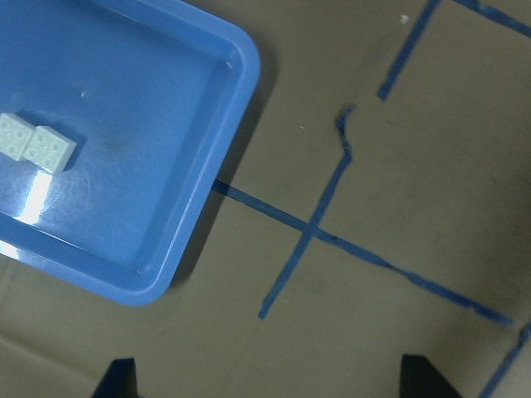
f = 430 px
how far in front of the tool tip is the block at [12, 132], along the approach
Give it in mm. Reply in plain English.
The forward offset of the block at [12, 132] from the gripper's fingertips along the approach axis is 239 mm.
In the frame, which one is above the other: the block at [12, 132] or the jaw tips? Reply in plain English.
The block at [12, 132] appears above the jaw tips in the frame.
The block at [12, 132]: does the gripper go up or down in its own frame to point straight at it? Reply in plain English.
For pointing at the block at [12, 132], the required vertical shift in the end effector's frame is up.
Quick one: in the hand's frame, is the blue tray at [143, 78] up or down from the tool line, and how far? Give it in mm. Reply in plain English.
In the gripper's frame, the vertical correction needed to align with the blue tray at [143, 78] is 155 mm up.
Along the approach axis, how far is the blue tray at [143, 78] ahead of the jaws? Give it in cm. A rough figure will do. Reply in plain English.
Moving straight along its axis, the tool tip reaches the level of the blue tray at [143, 78] after 25 cm.
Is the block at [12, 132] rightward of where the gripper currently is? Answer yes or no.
No.
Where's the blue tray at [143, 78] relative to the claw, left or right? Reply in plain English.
The blue tray at [143, 78] is positioned to the gripper's left.
